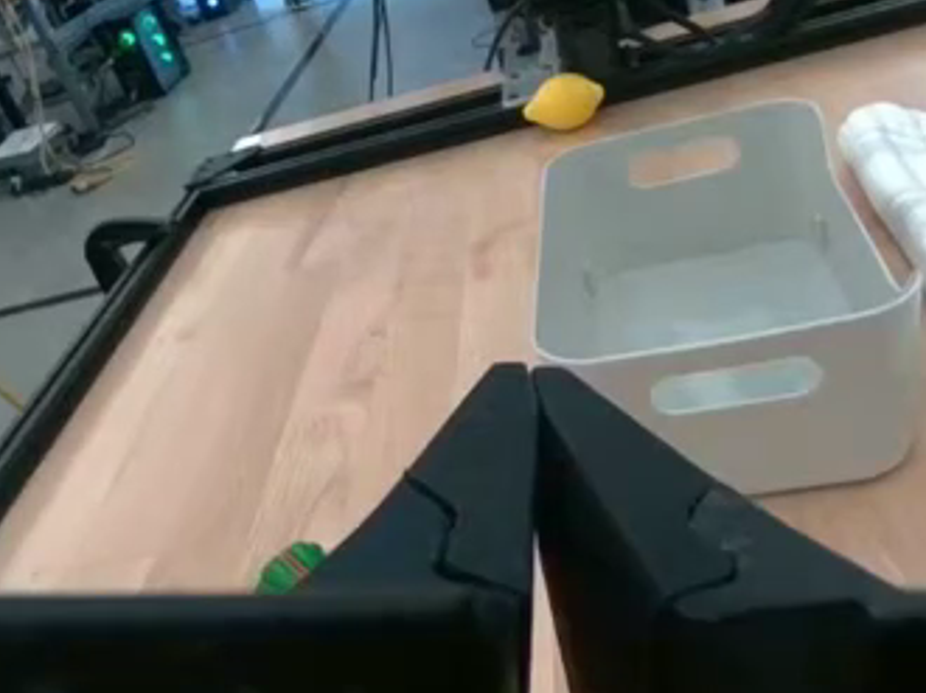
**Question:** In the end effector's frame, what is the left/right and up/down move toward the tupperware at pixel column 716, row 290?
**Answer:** Right by 0.124 meters, down by 0.124 meters

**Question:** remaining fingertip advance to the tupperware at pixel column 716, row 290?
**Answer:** Roughly 0.345 meters

